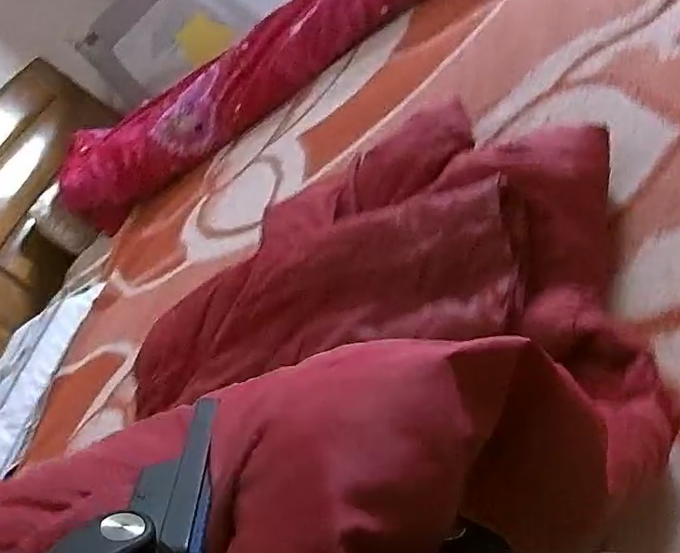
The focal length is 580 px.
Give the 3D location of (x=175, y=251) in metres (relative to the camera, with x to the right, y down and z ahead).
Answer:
(-0.285, -0.043, 0.972)

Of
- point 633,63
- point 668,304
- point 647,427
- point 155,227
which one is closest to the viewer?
point 647,427

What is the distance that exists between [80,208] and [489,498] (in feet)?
4.995

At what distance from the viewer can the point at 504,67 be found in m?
0.603

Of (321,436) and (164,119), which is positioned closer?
(321,436)

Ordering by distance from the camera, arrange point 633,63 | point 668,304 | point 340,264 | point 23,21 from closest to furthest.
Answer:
point 668,304
point 340,264
point 633,63
point 23,21

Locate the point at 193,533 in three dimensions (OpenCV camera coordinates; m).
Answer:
(-0.022, 0.040, 0.080)

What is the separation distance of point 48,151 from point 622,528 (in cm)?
188.1

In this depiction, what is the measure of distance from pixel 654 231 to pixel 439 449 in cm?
31.8

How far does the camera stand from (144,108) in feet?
4.681

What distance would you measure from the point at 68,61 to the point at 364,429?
2.264 metres

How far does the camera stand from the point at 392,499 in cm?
7.9

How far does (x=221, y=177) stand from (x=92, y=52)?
1189 millimetres

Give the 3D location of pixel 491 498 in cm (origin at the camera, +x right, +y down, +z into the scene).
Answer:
(2.9, 4.1, 10.0)

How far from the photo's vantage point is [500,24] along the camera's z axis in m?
0.679

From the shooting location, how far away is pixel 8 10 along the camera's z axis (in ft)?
5.850

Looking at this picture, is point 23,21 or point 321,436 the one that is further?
point 23,21

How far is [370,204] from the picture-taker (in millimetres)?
529

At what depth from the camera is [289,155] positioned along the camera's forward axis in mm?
908

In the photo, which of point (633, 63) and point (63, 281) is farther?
point (63, 281)

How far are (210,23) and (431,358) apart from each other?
1865 millimetres

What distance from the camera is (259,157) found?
3.292 feet

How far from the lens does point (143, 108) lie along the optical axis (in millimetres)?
1431
